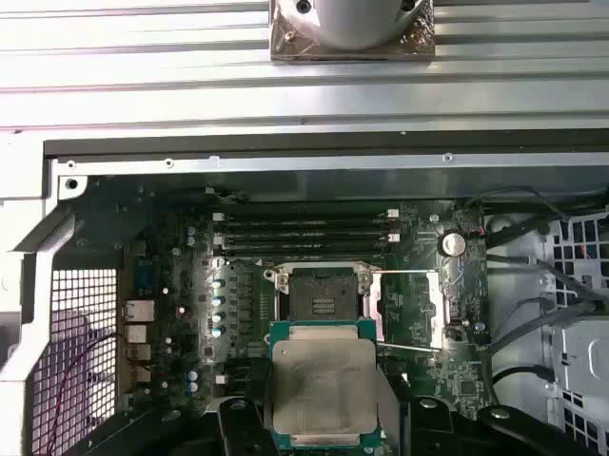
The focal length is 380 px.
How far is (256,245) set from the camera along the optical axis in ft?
1.086

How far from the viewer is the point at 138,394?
308mm

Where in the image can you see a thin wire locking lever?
(408, 348)

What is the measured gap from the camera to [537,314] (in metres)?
0.337

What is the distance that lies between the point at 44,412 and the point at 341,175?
22.3 cm

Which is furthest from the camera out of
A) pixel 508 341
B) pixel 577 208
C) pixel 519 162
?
pixel 577 208

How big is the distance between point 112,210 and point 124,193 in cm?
1.6

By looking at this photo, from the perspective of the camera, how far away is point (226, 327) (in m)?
0.326

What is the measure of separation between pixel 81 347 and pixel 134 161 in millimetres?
141

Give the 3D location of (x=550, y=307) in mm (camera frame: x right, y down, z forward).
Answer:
(221, 67, 333)

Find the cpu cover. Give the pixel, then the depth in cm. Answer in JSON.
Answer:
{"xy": [406, 309], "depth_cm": 32.6}

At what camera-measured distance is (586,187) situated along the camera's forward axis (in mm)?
300

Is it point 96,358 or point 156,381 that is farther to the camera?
point 156,381

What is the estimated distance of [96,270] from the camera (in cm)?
26.8

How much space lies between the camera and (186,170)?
0.187 metres

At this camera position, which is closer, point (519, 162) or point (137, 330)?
point (519, 162)

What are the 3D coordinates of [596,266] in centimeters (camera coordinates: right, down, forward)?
(22.3, 2.6, 28.4)

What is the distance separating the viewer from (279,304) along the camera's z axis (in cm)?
32.5

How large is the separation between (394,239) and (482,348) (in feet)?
0.401
